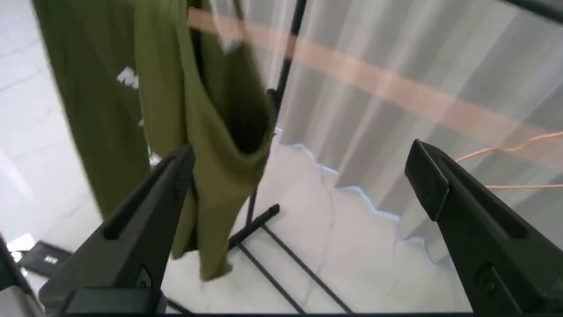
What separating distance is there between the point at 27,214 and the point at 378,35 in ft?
5.092

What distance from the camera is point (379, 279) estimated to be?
4.066ft

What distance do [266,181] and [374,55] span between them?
769 mm

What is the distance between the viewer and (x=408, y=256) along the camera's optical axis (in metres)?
1.337

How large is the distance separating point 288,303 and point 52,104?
1577mm

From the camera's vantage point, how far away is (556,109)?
844 millimetres

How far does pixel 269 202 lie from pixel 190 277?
493mm

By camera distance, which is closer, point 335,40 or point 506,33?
point 506,33

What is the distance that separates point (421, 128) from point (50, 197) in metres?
1.557

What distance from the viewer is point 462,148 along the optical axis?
3.518 ft

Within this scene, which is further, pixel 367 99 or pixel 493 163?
pixel 367 99

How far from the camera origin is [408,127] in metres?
1.182

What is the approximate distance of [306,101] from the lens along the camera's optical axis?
1467 millimetres

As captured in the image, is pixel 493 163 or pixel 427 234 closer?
pixel 493 163

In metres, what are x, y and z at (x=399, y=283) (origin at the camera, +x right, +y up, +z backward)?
(0.539, -0.553, -1.242)

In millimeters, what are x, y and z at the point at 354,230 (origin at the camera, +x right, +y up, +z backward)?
(375, -348, -1384)

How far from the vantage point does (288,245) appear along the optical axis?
1.270m

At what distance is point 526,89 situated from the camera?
0.870 metres

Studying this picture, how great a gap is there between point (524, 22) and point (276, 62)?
38.31 inches

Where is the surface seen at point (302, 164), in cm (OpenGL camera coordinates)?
(13.4, -2.8, -159.9)

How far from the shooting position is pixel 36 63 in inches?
66.65
